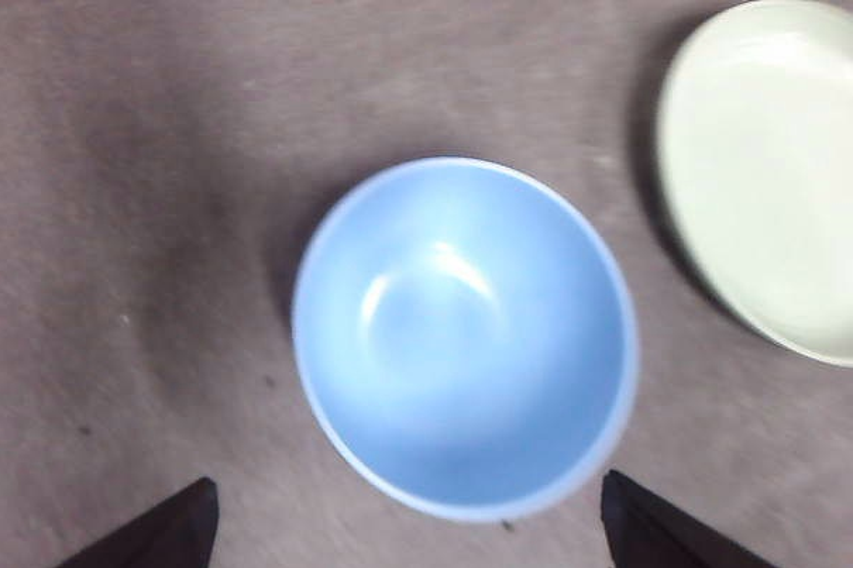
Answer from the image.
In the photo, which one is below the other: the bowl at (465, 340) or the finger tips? The finger tips appear below the bowl at (465, 340) in the photo.
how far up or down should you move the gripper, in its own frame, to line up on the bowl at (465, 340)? It's 3.3 cm down.
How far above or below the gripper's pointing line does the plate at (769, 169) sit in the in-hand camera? Move 3.4 cm up.
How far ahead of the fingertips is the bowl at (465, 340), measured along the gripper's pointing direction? Roughly 17.0 cm ahead of the tips.
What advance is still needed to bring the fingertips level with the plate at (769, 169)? Roughly 25.8 cm ahead of the tips.
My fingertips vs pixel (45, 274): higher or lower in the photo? In the photo, the fingertips appear lower than pixel (45, 274).
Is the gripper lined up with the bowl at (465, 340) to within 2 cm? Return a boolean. false
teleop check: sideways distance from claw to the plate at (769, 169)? Roughly 19.4 cm to the right.
